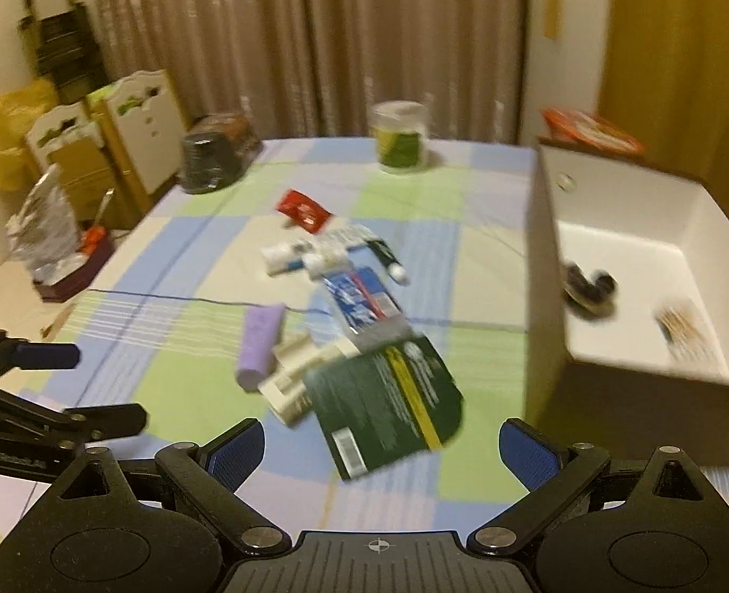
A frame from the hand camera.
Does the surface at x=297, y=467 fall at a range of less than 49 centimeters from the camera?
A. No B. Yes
B.
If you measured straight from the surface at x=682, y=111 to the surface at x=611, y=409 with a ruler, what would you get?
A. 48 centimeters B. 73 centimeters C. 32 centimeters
B.
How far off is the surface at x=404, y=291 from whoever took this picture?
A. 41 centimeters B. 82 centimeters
A.
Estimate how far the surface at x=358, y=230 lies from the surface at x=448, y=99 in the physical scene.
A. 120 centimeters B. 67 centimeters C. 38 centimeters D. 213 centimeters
A.
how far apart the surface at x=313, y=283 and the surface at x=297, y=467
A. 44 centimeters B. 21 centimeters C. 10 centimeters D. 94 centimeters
B.
